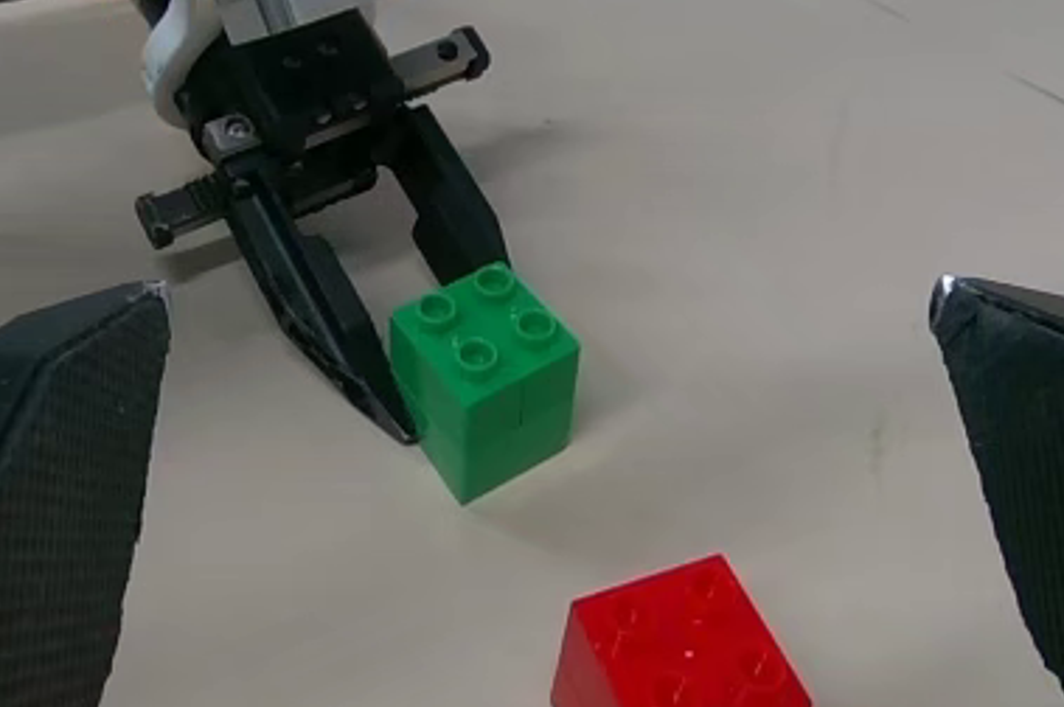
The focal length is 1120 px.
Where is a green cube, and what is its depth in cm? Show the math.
Pixel: (481, 357)
Edges: (447, 288), (535, 463)
Apparent size = sqrt((535 - 447)^2 + (463 - 288)^2) = 196 px
Actual size: about 4.4 cm
Depth = focal length * actual size / apparent size = 1120 * 4.4 / 196 = 25.1 cm
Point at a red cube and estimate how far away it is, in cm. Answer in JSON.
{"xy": [680, 702], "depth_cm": 17.8}
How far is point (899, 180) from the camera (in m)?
0.336
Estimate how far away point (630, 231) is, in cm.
31.2
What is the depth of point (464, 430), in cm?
23.0
